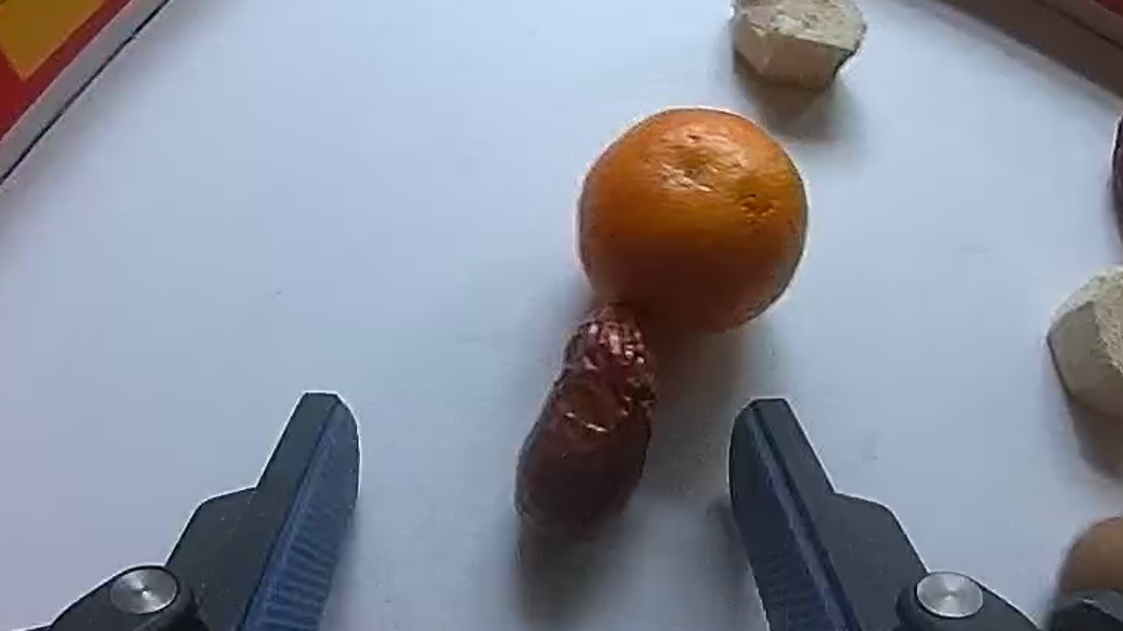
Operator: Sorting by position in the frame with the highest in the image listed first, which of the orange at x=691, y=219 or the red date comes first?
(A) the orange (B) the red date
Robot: A
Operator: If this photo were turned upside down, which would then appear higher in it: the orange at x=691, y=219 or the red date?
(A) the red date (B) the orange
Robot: A
